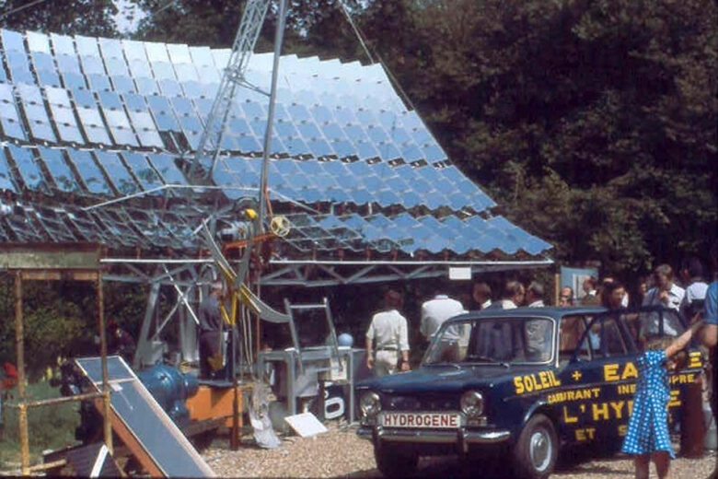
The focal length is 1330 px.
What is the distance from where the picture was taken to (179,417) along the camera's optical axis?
46.2 ft

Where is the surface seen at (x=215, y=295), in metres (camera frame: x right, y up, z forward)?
(-1.92, -0.75, 17.80)

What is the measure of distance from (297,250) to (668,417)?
25.2 feet

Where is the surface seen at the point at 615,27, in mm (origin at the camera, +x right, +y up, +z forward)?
(6566, 5434, 34062)

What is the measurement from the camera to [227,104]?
73.7 feet

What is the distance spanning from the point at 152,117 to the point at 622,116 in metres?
15.6

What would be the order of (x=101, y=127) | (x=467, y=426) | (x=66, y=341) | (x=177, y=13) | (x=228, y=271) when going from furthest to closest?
1. (x=177, y=13)
2. (x=66, y=341)
3. (x=101, y=127)
4. (x=228, y=271)
5. (x=467, y=426)

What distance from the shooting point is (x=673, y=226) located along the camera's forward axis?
3262 centimetres

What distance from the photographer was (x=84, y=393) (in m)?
12.7

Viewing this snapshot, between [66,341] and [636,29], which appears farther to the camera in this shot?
[636,29]

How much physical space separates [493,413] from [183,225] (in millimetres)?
9128

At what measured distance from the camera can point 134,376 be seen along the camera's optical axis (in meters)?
12.7

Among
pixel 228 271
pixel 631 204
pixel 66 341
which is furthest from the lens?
pixel 631 204

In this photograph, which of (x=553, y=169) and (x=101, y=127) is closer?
(x=101, y=127)

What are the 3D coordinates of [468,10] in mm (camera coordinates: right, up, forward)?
(3135, 6574, 38219)

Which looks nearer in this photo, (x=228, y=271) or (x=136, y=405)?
(x=136, y=405)

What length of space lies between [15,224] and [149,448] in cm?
744

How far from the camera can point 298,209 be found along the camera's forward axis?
21203 mm

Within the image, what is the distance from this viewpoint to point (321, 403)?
56.2ft

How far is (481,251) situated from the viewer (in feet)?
69.8

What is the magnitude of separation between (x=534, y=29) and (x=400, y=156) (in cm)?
1397

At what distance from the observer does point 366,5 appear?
1748 inches

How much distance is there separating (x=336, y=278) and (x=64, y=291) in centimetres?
1135
